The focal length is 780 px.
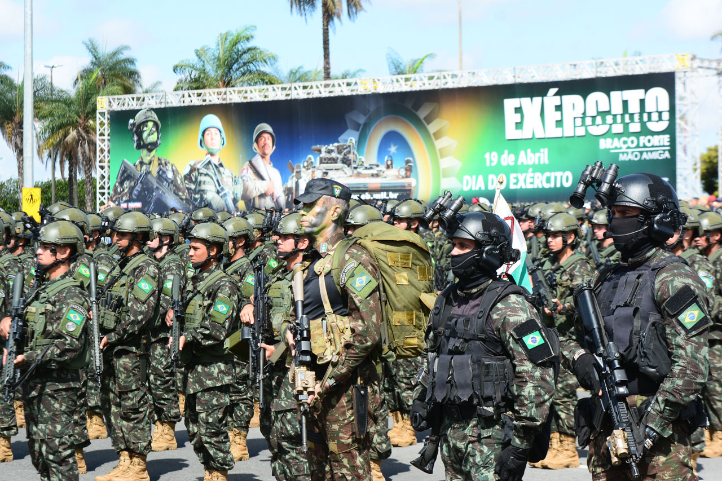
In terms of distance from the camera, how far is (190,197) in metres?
30.6

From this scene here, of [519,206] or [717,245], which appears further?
[519,206]

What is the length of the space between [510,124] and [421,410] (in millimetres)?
22873

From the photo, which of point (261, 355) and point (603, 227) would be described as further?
point (603, 227)

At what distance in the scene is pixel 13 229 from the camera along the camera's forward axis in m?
12.2

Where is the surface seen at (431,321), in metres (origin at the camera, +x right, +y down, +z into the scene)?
(0.44, 0.50, 4.82)

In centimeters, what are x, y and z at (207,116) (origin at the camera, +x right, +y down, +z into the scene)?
(-602, -486, 3050)

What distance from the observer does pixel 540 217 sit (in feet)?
34.6

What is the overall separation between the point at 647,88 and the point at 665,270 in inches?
864

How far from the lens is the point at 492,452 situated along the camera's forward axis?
4.37 m

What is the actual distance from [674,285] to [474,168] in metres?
23.3

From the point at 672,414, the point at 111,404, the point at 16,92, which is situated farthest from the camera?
the point at 16,92

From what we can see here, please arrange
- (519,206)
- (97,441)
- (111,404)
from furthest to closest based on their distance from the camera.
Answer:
(519,206) > (97,441) > (111,404)

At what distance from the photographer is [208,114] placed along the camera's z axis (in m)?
30.5

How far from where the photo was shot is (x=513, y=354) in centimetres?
436

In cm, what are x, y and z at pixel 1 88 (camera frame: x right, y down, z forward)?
(-2266, -956, 4906)

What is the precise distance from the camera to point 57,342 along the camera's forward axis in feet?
20.6

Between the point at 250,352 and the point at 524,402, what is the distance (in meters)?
3.64

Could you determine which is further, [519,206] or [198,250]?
[519,206]

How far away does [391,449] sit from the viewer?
7.96m

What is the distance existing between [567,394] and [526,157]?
19.0 meters

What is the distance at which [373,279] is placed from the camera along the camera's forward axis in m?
5.02

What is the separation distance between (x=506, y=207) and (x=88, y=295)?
483cm
